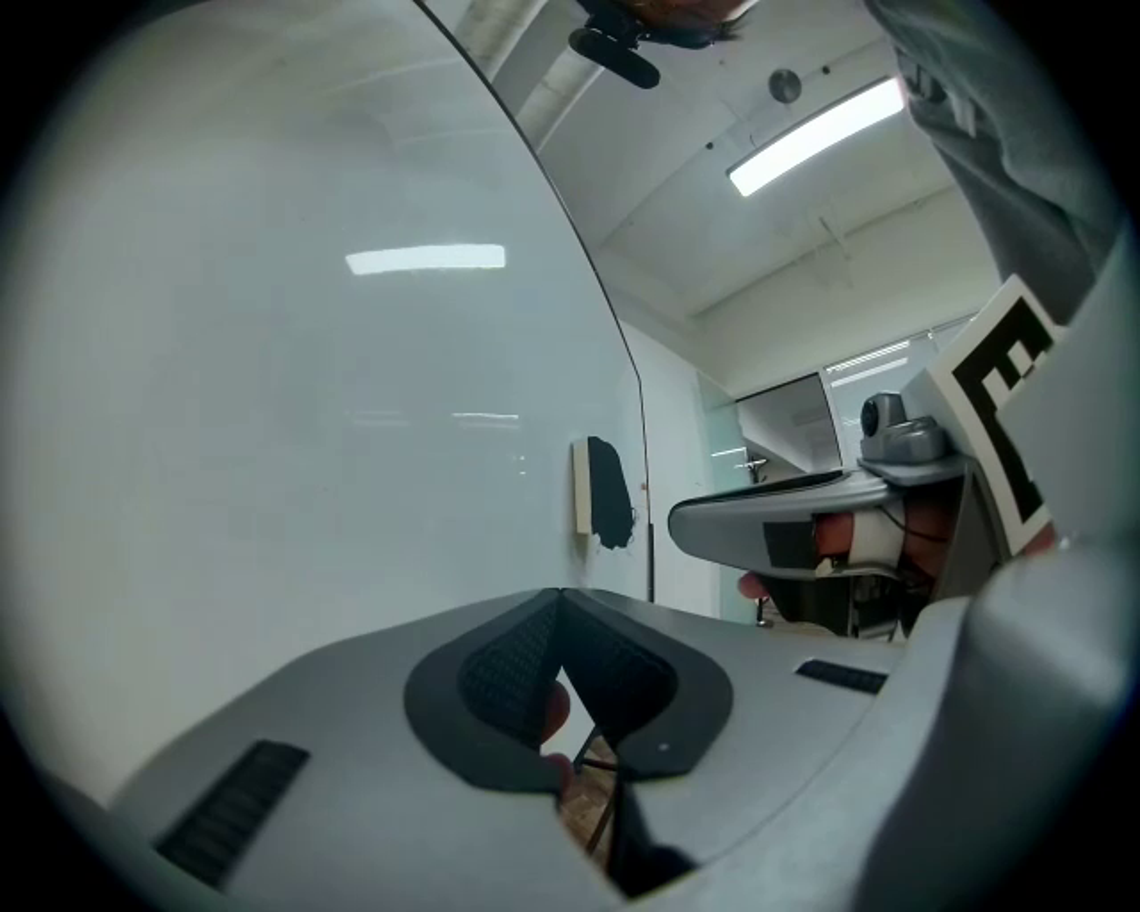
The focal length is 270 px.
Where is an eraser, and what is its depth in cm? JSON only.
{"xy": [604, 494], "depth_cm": 30.4}
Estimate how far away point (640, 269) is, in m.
2.125
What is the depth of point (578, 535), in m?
0.313
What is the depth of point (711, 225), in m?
1.666
